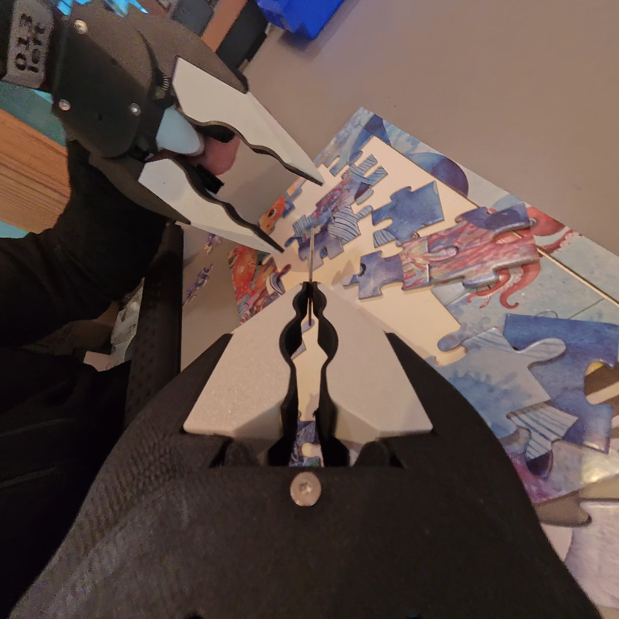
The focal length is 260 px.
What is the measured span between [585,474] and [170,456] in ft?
0.45

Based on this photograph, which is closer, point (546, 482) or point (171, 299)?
point (546, 482)

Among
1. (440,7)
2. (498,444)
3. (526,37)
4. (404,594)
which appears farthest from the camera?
(440,7)

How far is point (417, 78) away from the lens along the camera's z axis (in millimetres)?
219

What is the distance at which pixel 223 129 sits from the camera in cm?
16.8

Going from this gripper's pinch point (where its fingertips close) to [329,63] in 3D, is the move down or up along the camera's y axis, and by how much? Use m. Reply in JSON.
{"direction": "up", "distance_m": 0.302}

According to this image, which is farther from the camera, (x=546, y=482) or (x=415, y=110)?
(x=415, y=110)

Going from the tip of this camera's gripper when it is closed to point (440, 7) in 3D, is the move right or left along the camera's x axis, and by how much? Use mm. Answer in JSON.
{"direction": "right", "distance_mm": 116}

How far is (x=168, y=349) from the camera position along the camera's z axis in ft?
1.05

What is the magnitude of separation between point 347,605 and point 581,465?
109 mm

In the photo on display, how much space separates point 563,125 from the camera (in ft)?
0.45

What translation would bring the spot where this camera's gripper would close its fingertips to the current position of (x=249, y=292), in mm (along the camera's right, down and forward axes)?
(-63, -3, 119)

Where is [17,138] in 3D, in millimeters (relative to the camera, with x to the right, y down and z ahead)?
(-649, -381, 578)

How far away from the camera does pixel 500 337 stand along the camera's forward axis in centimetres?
12.1

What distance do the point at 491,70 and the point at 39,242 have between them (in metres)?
0.50

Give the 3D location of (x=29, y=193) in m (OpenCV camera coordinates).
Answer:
(-0.633, -0.261, 0.587)

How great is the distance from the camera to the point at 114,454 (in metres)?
0.06

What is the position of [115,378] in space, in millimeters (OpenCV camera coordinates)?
(-265, 94, 355)

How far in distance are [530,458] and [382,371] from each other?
0.258 feet

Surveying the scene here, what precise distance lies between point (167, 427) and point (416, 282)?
0.14m

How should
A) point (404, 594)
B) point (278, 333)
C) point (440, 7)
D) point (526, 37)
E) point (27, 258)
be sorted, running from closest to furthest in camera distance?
point (404, 594)
point (278, 333)
point (526, 37)
point (440, 7)
point (27, 258)

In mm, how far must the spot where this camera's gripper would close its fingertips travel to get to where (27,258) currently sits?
382

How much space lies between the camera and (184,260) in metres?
0.43

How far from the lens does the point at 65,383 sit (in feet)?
0.97

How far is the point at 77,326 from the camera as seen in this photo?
2.43 metres

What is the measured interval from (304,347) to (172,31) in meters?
0.20

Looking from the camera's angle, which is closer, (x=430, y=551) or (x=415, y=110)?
(x=430, y=551)
